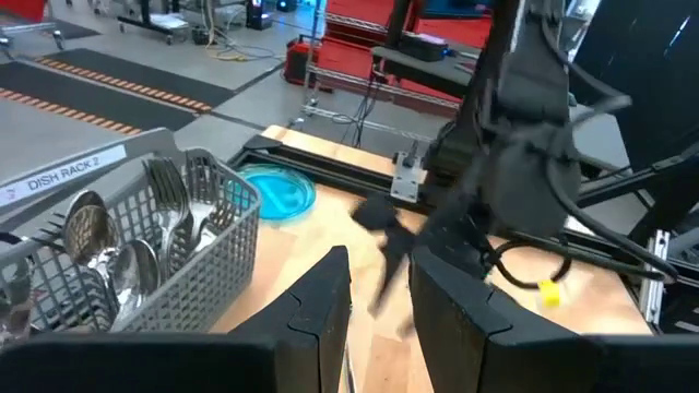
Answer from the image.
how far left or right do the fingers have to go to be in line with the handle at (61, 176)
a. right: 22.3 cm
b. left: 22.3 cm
b
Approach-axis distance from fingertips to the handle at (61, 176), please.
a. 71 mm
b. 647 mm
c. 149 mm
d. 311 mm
c
